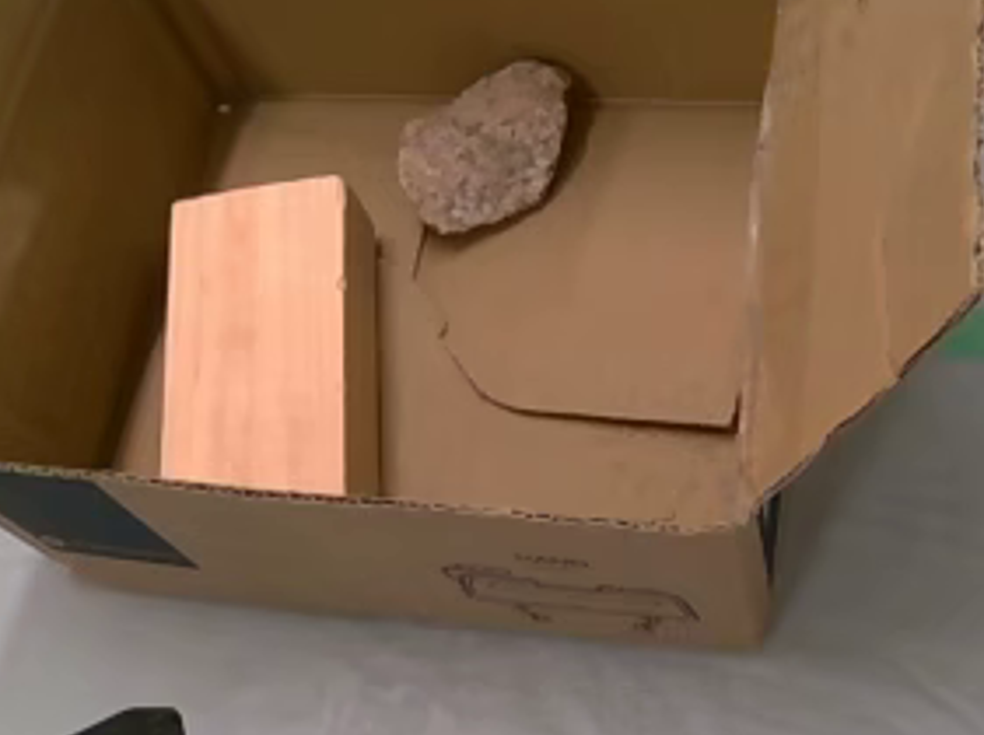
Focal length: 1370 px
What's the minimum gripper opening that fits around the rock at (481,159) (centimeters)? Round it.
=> 6 cm
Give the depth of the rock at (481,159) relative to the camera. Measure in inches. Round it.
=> 18 in
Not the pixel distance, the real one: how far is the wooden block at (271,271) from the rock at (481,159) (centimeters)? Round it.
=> 8 cm
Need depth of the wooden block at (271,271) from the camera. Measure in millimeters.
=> 422 mm
